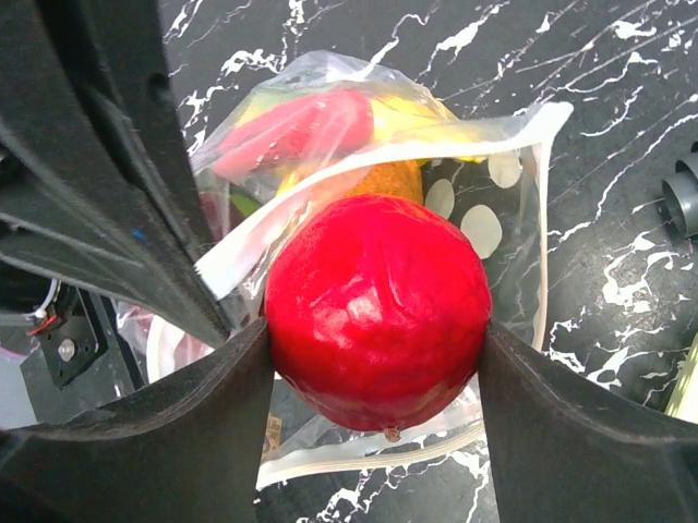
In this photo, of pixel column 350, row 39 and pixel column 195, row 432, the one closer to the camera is pixel column 195, row 432.
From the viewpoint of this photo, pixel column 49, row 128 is 0.11 meters away.
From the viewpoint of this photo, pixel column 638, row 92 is 0.25 meters away.
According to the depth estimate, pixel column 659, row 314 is 0.23 meters from the camera.
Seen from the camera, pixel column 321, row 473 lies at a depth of 0.32 meters.
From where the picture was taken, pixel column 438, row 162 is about 0.30 meters away.
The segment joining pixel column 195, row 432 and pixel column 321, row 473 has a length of 0.26 meters.
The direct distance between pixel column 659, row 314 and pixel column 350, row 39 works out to 0.28 meters.
